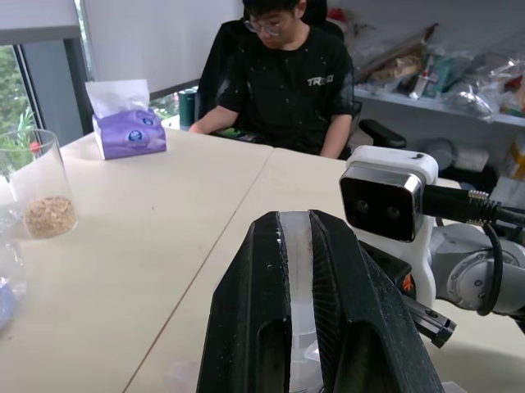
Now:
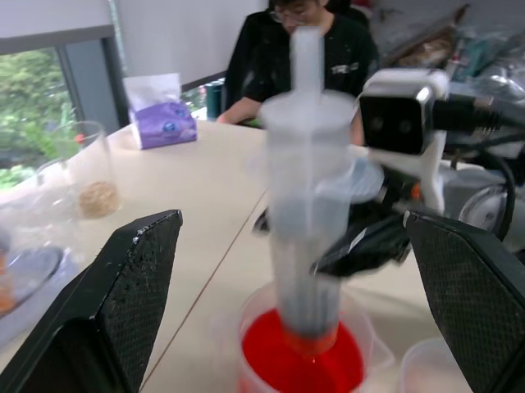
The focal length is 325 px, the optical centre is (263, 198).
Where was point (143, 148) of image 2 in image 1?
[106, 158]
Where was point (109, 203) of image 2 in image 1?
[62, 220]
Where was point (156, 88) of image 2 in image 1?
[122, 94]
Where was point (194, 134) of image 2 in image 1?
[163, 144]
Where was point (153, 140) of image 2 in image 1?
[118, 150]
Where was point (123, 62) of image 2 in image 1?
[89, 65]
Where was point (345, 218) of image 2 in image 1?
hidden
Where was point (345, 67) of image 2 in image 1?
[321, 79]
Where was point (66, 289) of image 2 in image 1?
on the gripper
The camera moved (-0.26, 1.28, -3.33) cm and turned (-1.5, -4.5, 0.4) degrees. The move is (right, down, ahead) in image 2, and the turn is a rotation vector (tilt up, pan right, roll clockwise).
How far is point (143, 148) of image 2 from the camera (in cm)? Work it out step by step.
Match in image 1: (106, 158)
Lens distortion: small
With the camera's turn undone = (106, 158) rotated by (1.5, 4.5, -0.4) degrees = (136, 152)
Shift in x = 136 - 143 = -7 px, too small to triangulate
Depth by eye: about 65.2 cm
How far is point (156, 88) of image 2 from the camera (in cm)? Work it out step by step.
Match in image 1: (122, 94)
Lens distortion: small
With the camera's turn undone = (122, 94) rotated by (1.5, 4.5, -0.4) degrees = (150, 89)
Shift in x = 150 - 156 = -6 px, too small to triangulate
Depth by eye: about 63.6 cm
